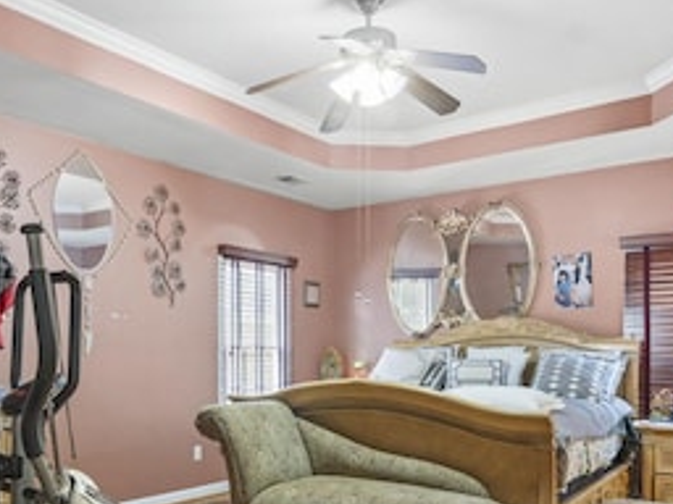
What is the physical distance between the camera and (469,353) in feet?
18.9

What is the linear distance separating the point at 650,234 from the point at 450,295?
64.8 inches

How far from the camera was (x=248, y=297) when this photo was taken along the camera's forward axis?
606cm

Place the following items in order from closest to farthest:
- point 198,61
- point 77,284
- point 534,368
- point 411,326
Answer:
point 77,284 → point 198,61 → point 534,368 → point 411,326

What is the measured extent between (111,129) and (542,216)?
352cm

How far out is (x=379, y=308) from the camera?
669cm

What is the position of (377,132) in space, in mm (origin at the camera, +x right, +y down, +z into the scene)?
(315, -946, 6006)

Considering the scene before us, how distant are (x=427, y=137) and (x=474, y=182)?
635 millimetres

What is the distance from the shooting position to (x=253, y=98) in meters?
5.03

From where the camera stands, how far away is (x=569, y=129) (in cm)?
517

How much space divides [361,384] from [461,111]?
2.58 meters

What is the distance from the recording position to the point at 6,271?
1733mm

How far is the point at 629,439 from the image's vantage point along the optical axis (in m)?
4.67

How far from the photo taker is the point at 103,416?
4.66m

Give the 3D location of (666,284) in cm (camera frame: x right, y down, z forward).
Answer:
(243, 29, 532)

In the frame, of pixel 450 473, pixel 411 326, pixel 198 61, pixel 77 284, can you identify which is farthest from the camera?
pixel 411 326

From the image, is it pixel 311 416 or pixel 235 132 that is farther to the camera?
pixel 235 132

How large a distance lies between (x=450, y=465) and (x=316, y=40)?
8.15 feet

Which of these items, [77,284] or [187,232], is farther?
[187,232]

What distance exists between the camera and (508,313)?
5.94m

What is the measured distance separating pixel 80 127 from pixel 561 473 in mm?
3594

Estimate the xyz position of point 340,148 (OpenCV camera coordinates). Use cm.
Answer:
(1, -81, 591)

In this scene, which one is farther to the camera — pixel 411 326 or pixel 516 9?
pixel 411 326
